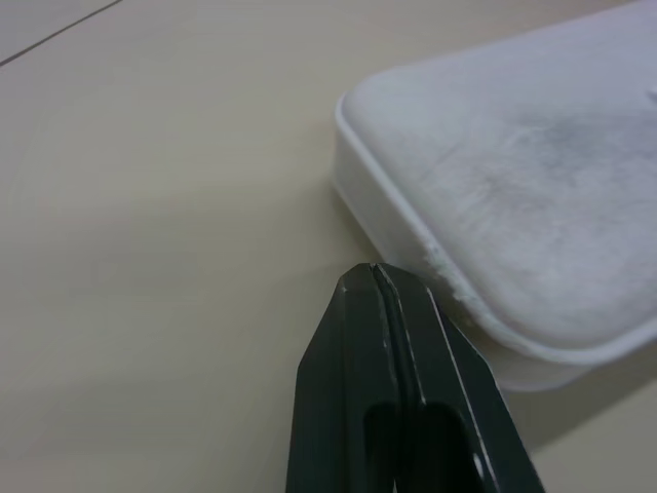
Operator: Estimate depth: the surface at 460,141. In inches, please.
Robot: 3.6 inches
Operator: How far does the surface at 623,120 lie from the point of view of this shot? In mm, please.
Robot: 98 millimeters
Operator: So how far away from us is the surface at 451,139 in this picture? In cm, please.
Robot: 9.3 centimeters
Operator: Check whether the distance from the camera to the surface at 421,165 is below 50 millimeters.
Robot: no
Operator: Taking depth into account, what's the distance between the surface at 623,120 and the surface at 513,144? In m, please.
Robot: 0.031 meters
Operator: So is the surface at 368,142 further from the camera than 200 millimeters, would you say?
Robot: no
